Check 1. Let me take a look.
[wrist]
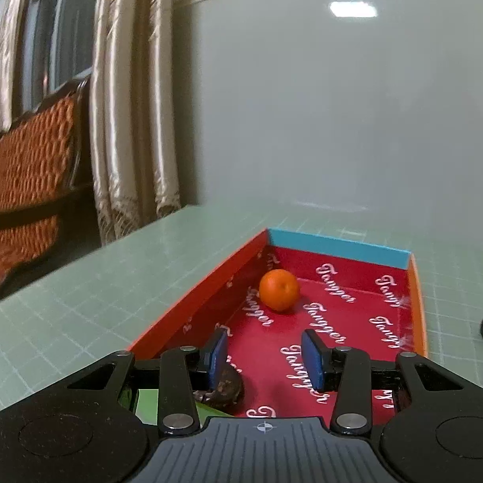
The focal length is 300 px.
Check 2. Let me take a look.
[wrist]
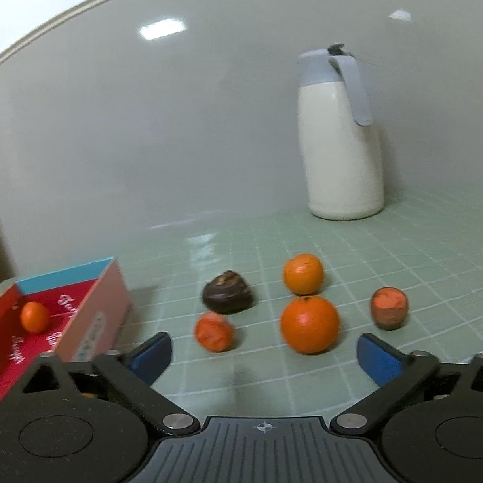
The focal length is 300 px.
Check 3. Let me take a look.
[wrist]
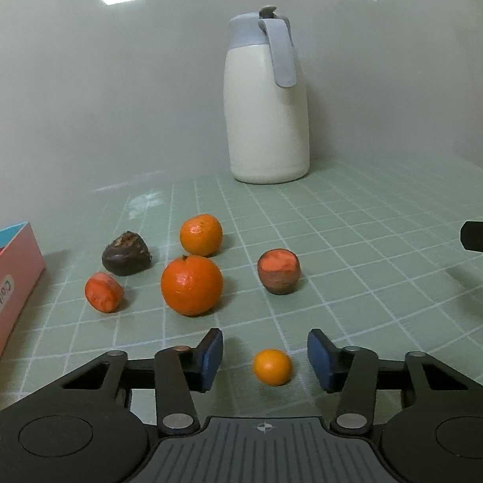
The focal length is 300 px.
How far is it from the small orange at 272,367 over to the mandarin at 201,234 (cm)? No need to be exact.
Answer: 14
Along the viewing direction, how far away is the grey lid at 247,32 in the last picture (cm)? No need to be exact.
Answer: 31
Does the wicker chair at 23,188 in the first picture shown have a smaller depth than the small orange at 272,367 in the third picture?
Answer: nope
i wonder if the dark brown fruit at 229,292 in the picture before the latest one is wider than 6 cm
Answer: nope
